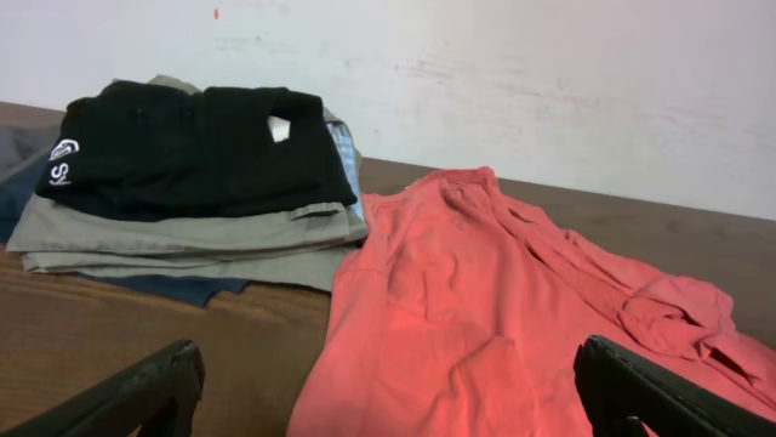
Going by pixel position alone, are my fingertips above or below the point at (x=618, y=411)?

above

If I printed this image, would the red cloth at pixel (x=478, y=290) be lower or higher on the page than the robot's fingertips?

higher

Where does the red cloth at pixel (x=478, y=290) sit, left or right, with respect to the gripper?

right

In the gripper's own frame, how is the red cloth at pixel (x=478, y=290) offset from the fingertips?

right 82 millimeters, down 150 millimeters and forward 232 millimeters

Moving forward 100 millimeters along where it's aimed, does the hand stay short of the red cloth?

yep

